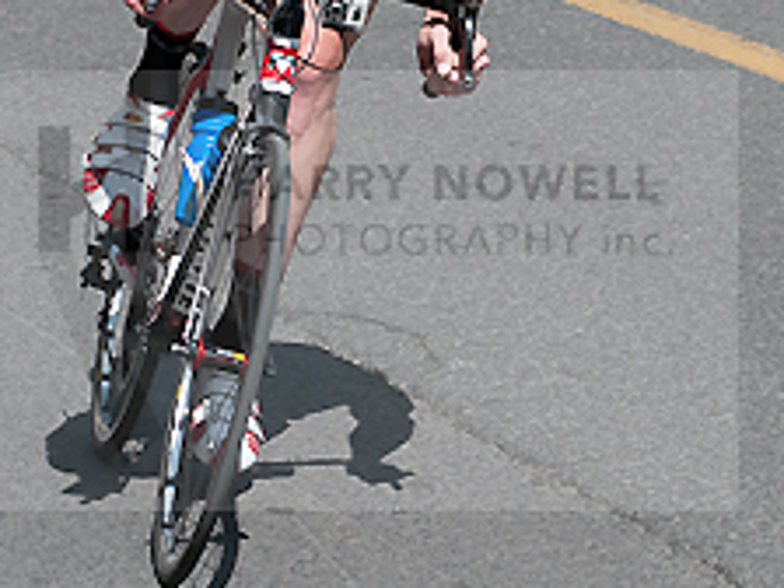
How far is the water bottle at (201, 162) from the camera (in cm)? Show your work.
Edge pixels: (223, 101), (175, 219)
Real size: about 24.8 cm
Apparent size = sqrt((223 - 175)^2 + (219 - 101)^2) = 127 px
Focal length: about 4590 px
Depth = focal length * real size / apparent size = 4590 * 24.8 / 127 = 896.3 cm
